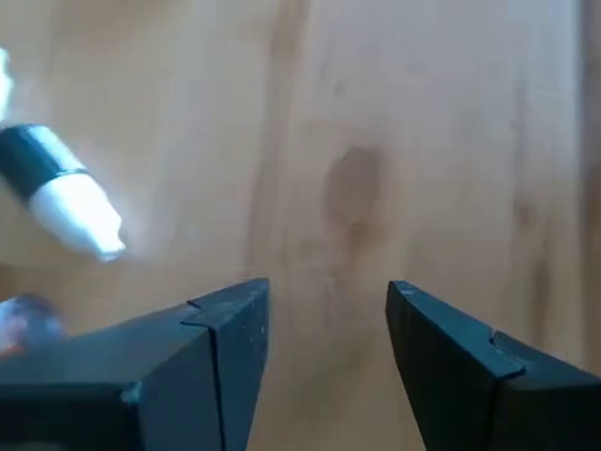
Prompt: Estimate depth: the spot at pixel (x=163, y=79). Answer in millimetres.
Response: 135 mm

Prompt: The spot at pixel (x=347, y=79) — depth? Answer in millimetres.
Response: 131 mm

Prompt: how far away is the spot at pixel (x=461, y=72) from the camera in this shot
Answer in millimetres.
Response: 130 mm

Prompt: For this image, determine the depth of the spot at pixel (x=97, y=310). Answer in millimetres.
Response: 117 mm

